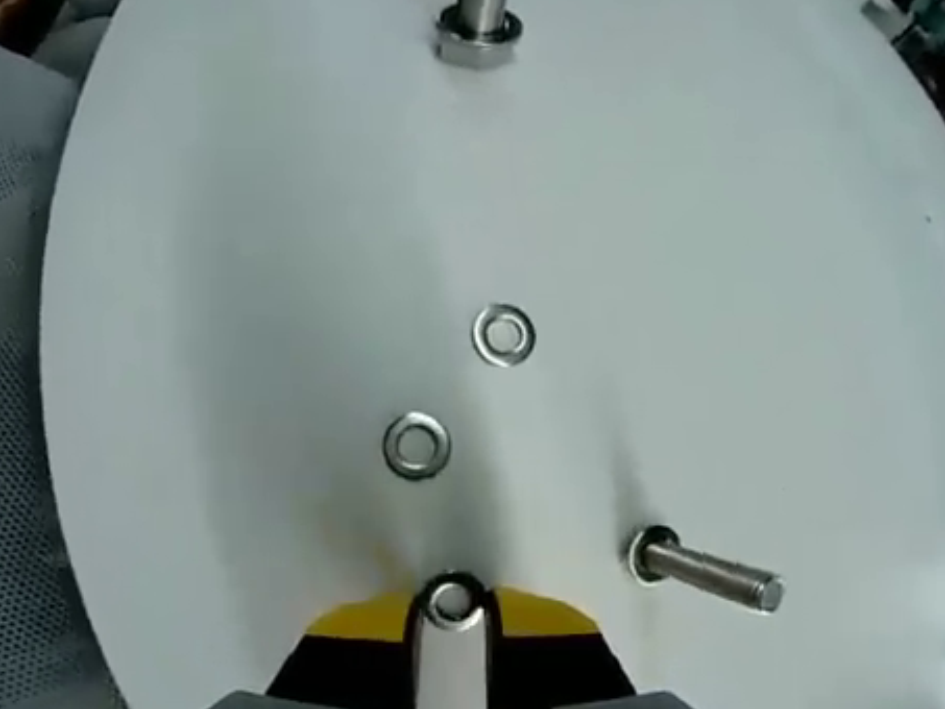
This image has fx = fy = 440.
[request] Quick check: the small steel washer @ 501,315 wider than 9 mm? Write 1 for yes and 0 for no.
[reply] 1
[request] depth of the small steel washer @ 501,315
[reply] 133 mm.
